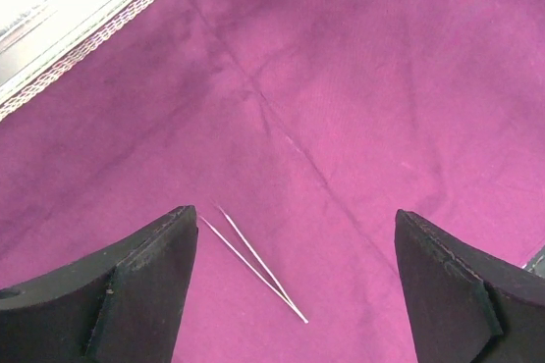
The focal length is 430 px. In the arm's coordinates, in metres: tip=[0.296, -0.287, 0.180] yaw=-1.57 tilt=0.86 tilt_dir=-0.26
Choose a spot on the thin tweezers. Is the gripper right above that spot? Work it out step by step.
Thin tweezers: pixel (282, 294)
Going straight down, the gripper lands at: (232, 179)
Offset right in the image ≈ 0.038 m
Offset up in the image ≈ -0.089 m
Image right, in the arm's axes = (cos(yaw), sin(yaw)) = (cos(-1.57), sin(-1.57)) = (0.001, -1.000)
Image up, in the arm's axes = (-sin(yaw), cos(yaw)) = (1.000, 0.001)
Move = offset right × image right + offset up × image up = 0.038 × (0.001, -1.000) + (-0.089) × (1.000, 0.001) = (-0.089, -0.038) m
Goal = tip + move = (0.296, -0.287) + (-0.089, -0.038) = (0.207, -0.325) m
Distance to move = √((-0.089)² + (-0.038)²) = 0.097 m
Lined up (within 0.02 m)? 0.097 ≥ 0.02, so no
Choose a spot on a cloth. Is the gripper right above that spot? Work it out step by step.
Cloth: pixel (435, 72)
Going straight down, the gripper lands at: (232, 179)
Offset right in the image ≈ 0.162 m
Offset up in the image ≈ 0.083 m
Image right, in the arm's axes = (cos(yaw), sin(yaw)) = (cos(-1.57), sin(-1.57)) = (0.001, -1.000)
Image up, in the arm's axes = (-sin(yaw), cos(yaw)) = (1.000, 0.001)
Move = offset right × image right + offset up × image up = 0.162 × (0.001, -1.000) + 0.083 × (1.000, 0.001) = (0.083, -0.162) m
Goal = tip + move = (0.296, -0.287) + (0.083, -0.162) = (0.379, -0.449) m
Distance to move = √(0.083² + (-0.162)²) = 0.182 m
Lined up (within 0.02 m)? 0.182 ≥ 0.02, so no
